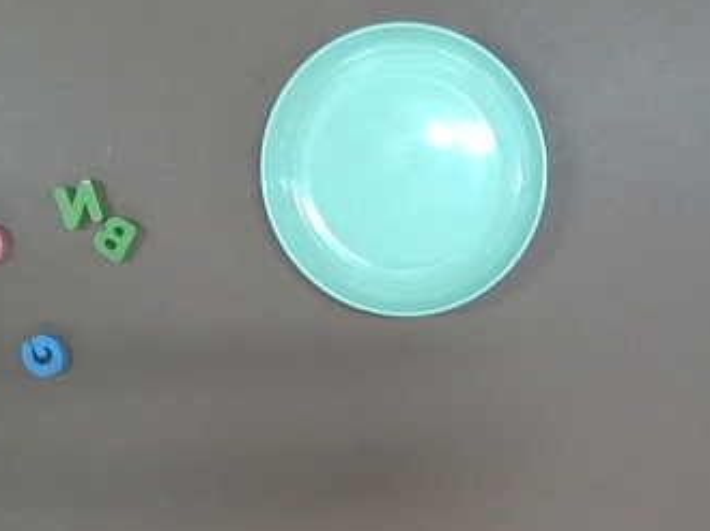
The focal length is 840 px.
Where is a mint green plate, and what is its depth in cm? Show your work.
Position in the image: (401, 149)
Endpoints: (403, 24), (403, 314)
Size in the image = 314 - 24 = 290 px
Real size ≈ 19.7 cm
Depth = focal length · real size / size in the image = 840 · 19.7 / 290 = 57.1 cm
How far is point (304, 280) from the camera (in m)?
0.614
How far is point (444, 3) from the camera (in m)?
0.572
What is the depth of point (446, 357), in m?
0.622
